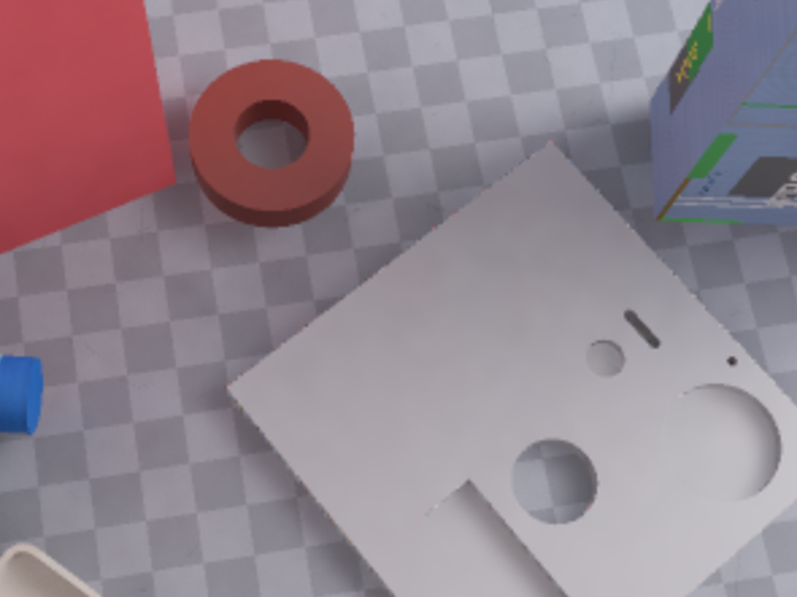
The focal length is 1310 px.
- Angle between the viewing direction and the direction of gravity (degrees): 19
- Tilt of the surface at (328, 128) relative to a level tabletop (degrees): 0
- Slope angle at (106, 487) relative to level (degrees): 0
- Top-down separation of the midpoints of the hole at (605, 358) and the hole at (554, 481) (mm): 57
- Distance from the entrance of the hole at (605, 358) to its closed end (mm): 5
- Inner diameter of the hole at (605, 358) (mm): 16
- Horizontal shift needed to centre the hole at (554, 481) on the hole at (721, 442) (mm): 71
